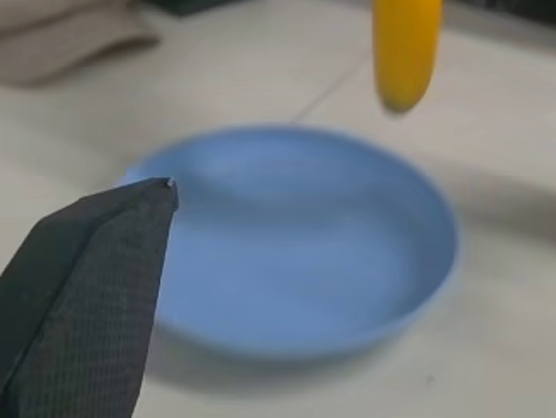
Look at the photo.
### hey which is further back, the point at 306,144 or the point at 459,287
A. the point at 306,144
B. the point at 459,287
A

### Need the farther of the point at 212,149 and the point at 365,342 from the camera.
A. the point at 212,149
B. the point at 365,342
A

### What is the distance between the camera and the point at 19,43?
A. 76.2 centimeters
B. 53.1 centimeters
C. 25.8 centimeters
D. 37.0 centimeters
B

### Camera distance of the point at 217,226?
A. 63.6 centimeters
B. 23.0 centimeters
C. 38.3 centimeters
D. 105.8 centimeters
C

